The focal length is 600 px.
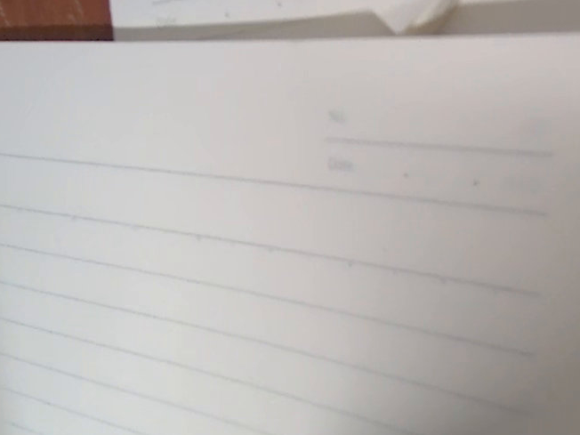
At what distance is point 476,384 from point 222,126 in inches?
2.22

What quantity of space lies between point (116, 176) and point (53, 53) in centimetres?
2.5

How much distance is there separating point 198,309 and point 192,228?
1.3 centimetres

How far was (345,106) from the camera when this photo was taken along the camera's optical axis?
0.300 ft

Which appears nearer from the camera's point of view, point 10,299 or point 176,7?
point 176,7

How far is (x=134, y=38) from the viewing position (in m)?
0.121

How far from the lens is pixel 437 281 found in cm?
8.4

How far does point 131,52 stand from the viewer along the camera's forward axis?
11.7 centimetres

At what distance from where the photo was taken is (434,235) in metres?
0.084

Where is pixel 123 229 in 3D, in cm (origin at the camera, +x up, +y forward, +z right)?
(-0.3, 12.3, -2.9)

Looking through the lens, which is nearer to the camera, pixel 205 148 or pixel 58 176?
pixel 205 148

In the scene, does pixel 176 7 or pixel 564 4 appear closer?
pixel 564 4

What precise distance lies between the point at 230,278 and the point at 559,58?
0.063 metres

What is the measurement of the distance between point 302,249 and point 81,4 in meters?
0.064

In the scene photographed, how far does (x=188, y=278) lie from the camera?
11.4cm

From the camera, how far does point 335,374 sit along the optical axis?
0.096 meters

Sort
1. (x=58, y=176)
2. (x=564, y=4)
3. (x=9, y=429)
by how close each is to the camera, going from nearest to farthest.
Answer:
1. (x=564, y=4)
2. (x=58, y=176)
3. (x=9, y=429)

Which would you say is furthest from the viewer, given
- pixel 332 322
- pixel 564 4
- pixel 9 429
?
pixel 9 429

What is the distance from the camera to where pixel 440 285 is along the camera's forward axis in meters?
0.084

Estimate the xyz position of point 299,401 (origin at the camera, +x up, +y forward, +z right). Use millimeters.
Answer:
(-29, 101, 2)

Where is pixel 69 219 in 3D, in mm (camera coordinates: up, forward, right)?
(-1, 132, -41)

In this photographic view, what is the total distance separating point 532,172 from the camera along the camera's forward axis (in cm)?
7.6
